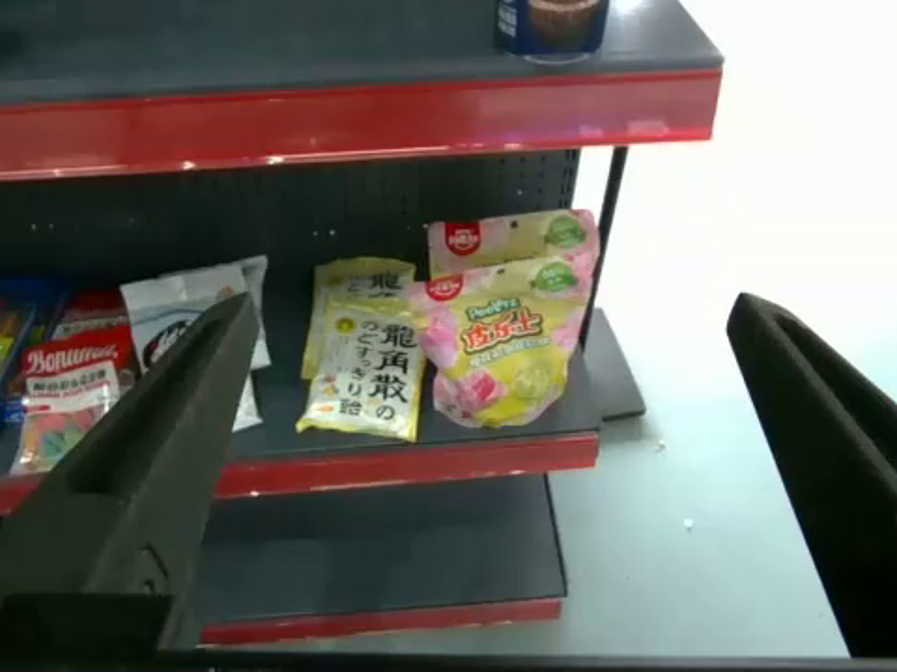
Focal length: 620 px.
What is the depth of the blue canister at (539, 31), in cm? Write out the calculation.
Real span ≈ 6.3 cm
Edges: (496, 31), (604, 31)
Span in pixels = 604 - 496 = 108 px
Distance = focal length × real span / span in pixels = 620 × 6.3 / 108 = 36.2 cm
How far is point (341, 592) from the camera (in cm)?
99.5
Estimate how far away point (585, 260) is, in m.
0.59
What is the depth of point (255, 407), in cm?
70.8
